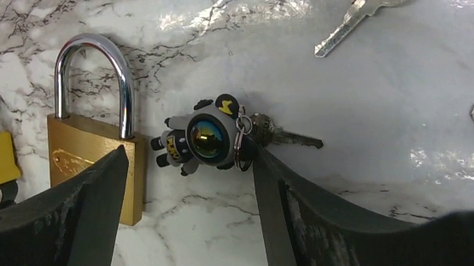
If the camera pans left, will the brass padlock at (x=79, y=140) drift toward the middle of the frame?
yes

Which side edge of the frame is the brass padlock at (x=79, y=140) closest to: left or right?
left

